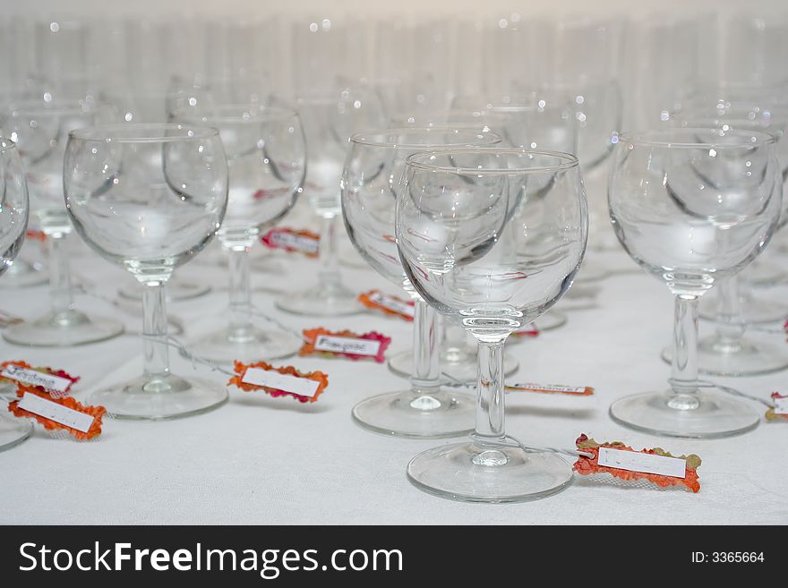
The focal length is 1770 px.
- I'd like to know the width of the glass stem at (685, 354).
- Roughly 10 mm.
- Tell me which of the empty wine glass at (492, 293) and the glass stem at (685, 354) is more distant from the lens.
- The glass stem.
- Give an estimate of the overall length of the glass rim at (459, 170).
- Roughly 63 mm.
- What's the z-distance of the glass rim at (459, 170) from the camera?
- Roughly 624 mm.
- Let me know the depth of the place card at (638, 464).
- Roughly 677 mm.
